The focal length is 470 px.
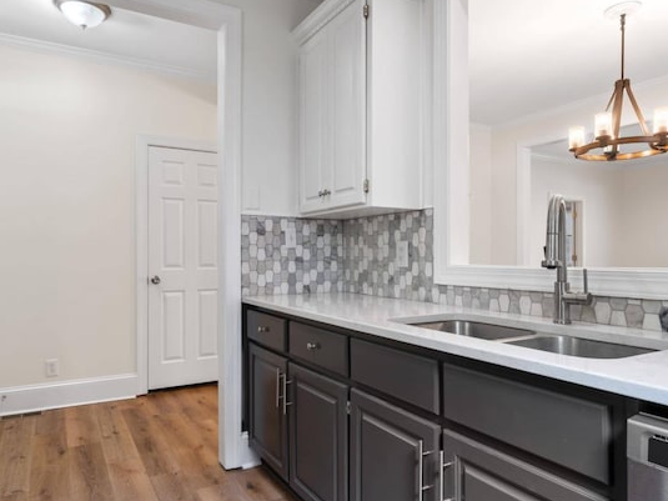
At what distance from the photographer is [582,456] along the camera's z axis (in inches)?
36.0

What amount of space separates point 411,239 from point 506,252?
3.91 m

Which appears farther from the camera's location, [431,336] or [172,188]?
[172,188]

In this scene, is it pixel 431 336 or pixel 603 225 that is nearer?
pixel 431 336

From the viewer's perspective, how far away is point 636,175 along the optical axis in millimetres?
6241

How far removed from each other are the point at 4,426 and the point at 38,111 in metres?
2.14

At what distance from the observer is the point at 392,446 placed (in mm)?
1418

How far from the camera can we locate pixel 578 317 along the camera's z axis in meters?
1.64

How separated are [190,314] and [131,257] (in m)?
0.66

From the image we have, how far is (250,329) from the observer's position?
2.37m

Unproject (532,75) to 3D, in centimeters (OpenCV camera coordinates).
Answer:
(183, -161, 438)

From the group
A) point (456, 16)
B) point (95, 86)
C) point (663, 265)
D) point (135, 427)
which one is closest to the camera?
point (456, 16)

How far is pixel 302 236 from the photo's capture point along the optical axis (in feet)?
8.81

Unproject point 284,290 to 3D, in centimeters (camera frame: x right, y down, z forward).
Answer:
(-28, 22, 259)

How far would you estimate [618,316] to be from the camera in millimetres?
1532

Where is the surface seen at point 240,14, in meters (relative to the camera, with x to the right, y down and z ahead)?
(-0.50, -1.26, 2.48)

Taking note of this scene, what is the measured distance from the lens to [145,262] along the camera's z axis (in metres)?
3.63

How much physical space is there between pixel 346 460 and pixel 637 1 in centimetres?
336

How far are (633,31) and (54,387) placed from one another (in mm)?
4991

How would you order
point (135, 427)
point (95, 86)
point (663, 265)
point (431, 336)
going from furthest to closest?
point (663, 265), point (95, 86), point (135, 427), point (431, 336)

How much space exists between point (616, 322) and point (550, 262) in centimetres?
28

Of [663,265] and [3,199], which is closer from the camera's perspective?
[3,199]

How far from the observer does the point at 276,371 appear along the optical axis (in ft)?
6.87
